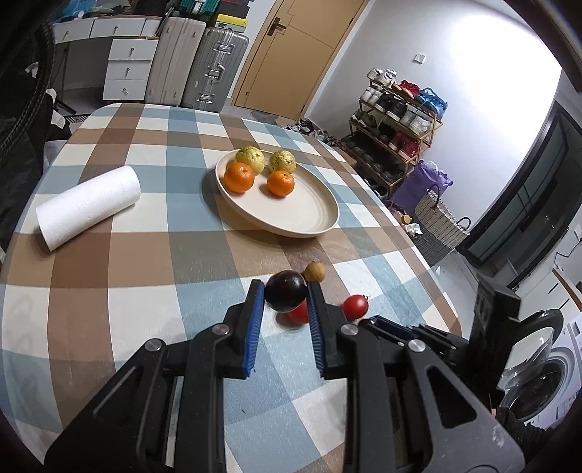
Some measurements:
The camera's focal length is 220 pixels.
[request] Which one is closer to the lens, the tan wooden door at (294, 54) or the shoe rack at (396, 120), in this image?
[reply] shoe rack
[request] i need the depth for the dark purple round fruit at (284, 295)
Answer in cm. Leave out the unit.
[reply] 12.0
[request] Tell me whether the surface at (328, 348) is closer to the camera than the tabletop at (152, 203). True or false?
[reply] True
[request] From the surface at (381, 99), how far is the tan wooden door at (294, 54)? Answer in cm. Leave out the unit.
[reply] 120.4
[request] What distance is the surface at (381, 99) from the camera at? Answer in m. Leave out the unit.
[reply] 1.480
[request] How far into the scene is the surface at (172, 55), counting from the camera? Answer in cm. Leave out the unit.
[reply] 105.9
